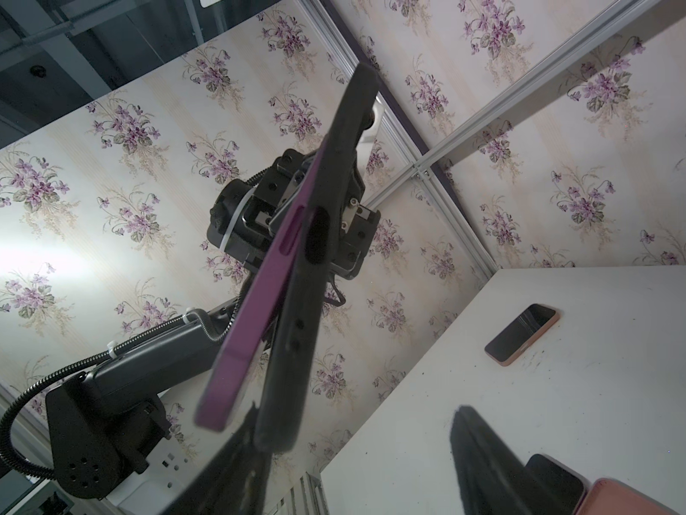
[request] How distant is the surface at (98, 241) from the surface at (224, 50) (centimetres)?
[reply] 52.0 centimetres
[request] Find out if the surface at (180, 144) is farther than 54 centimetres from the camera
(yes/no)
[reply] yes
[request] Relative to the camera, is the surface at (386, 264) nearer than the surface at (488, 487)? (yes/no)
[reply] no
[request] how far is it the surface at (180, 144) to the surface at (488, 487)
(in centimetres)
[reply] 82.8 centimetres
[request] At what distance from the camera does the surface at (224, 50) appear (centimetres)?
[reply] 74.9 centimetres
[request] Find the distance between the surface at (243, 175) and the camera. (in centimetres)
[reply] 74.6 centimetres
